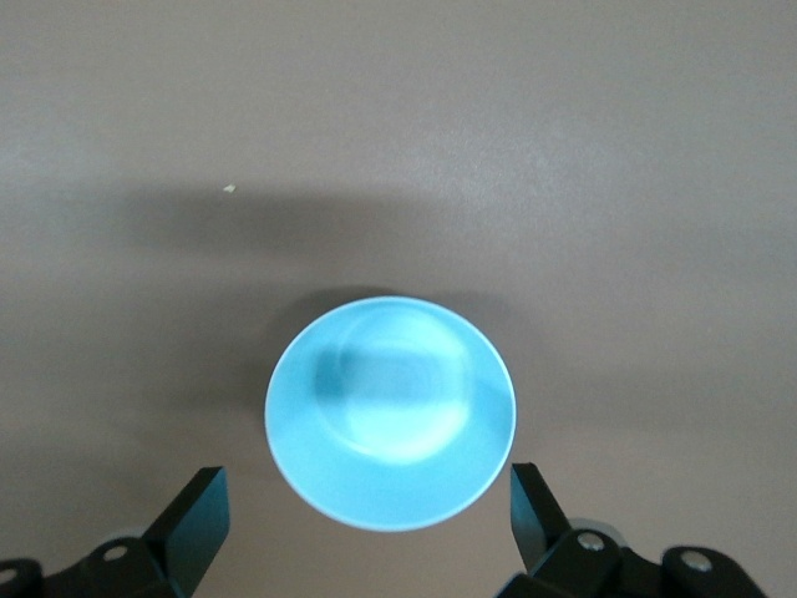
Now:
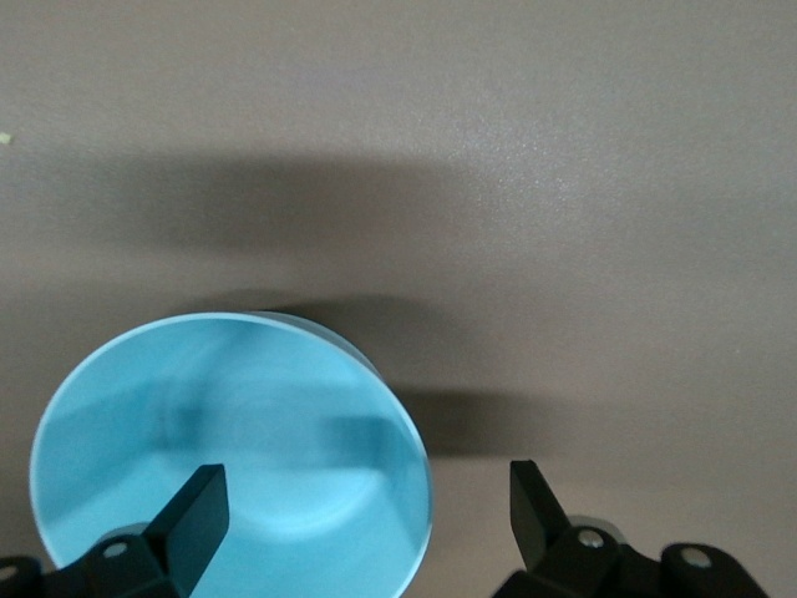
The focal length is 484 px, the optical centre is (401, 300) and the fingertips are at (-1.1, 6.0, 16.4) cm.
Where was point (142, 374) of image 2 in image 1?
[328, 339]
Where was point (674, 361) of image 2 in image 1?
[665, 337]
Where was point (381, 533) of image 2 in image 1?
[475, 445]
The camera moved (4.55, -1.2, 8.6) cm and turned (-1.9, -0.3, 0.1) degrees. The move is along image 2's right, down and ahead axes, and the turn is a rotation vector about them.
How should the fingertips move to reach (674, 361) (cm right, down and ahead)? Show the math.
In image 1: (665, 337)
Lens distortion: small
Corrected for the turn = (665, 337) rotated by (1.9, 0.3, -0.1) degrees = (668, 321)
Parallax in y = 321 - 361 = -40 px
Pixels from centre = 321 - 300 = 21 px
Depth = (focal length * move down - pixels from centre * move ahead) / parallax = (484 * (-1.2) - 21 * 8.6) / (-40) = (-580.8 - 180.6) / (-40) = -761.4 / (-40) = 19.0 cm
Right of the camera = (x - centre x) * depth / focal length = (674 - 401) * 19.0 / 484 = 10.7 cm
Down from the camera = (y - centre y) * depth / focal length = (361 - 300) * 19.0 / 484 = 2.4 cm
Offset = (right, down, depth) - fingertips = (10.7, 2.4, 19.0) - (-1.1, 6.0, 16.4) = (11.8, -3.6, 2.6) cm
Between the fingers? no
